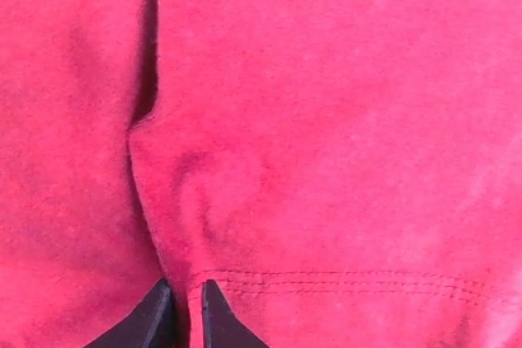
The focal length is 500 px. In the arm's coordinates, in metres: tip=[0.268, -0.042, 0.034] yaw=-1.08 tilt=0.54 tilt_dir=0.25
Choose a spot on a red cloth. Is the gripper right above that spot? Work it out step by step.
Red cloth: at (371, 149)
Where the gripper would land: (181, 274)
Offset right in the image ~ 0.062 m
Offset up in the image ~ 0.038 m
Image right, in the arm's axes = (cos(yaw), sin(yaw)) = (cos(-1.08), sin(-1.08)) = (0.471, -0.882)
Image up, in the arm's axes = (-sin(yaw), cos(yaw)) = (0.882, 0.471)
Move = offset right * image right + offset up * image up = 0.062 * (0.471, -0.882) + 0.038 * (0.882, 0.471) = (0.063, -0.037) m
New position = tip + move = (0.268, -0.042) + (0.063, -0.037) = (0.331, -0.079) m
Distance to move = sqrt(0.063**2 + (-0.037)**2) = 0.073 m
Lined up (within 0.02 m)? 0.073 >= 0.02, so no
